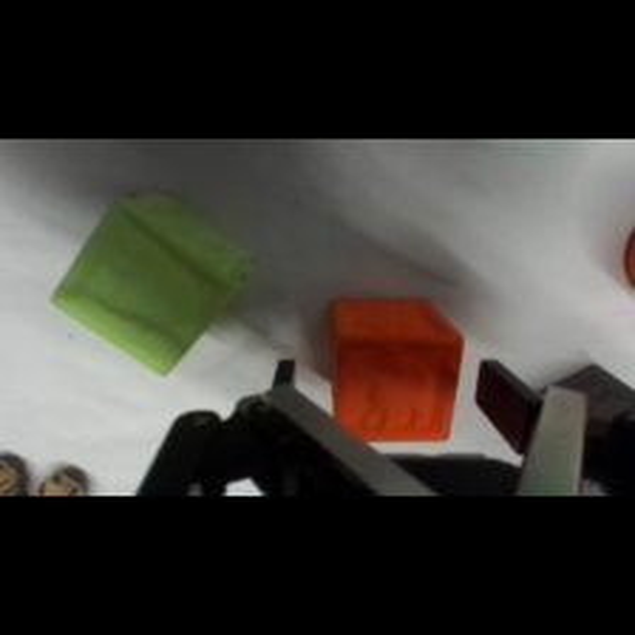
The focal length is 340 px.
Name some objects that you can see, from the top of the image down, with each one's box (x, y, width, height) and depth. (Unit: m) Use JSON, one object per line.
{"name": "green cube", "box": [54, 196, 201, 178], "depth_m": 0.134}
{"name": "orange cube", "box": [332, 300, 133, 142], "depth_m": 0.148}

